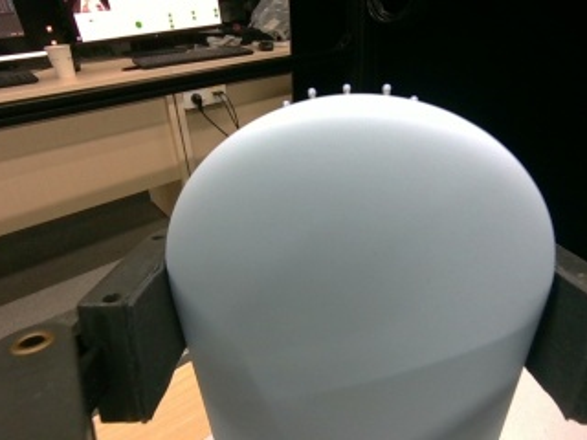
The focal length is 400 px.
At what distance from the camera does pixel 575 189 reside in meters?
0.89

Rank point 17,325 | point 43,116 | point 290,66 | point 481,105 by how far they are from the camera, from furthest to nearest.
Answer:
point 17,325 → point 290,66 → point 481,105 → point 43,116

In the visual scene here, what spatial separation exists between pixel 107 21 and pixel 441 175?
6.037 ft

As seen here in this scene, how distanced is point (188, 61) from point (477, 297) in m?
1.61

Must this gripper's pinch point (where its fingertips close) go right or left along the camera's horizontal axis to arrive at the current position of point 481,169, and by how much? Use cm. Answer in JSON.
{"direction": "right", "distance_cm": 1.9}

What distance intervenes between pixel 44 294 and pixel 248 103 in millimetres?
1102

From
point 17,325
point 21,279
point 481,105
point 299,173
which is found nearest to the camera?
point 299,173

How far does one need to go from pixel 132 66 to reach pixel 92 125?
0.28 m

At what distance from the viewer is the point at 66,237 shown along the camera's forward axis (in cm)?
190.5

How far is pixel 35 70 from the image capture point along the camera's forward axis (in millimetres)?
1470

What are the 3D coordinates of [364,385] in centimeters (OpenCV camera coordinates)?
(1.3, 3.1, 7.4)

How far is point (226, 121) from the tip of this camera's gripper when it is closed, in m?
1.63

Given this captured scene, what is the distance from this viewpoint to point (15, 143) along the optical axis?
1.23 metres

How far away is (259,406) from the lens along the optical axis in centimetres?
8.0

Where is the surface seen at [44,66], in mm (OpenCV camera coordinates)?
(-916, -566, 1495)

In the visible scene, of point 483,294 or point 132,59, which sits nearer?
point 483,294

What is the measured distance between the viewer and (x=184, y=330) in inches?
3.39

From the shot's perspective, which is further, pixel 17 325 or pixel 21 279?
pixel 21 279

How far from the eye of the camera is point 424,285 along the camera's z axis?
0.07 m

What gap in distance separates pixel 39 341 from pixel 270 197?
45mm

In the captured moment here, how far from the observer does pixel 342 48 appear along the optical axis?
128.7cm

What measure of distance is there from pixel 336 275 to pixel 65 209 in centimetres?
153.3

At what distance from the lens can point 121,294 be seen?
71 millimetres

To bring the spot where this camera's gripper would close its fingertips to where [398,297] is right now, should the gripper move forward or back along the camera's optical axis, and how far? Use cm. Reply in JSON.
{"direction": "back", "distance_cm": 4.4}

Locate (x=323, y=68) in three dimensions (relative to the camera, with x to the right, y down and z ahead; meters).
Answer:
(0.104, -0.513, 1.344)

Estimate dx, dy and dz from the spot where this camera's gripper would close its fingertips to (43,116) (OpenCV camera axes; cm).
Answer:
(-52.5, -22.0, 71.6)

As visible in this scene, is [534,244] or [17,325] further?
[17,325]
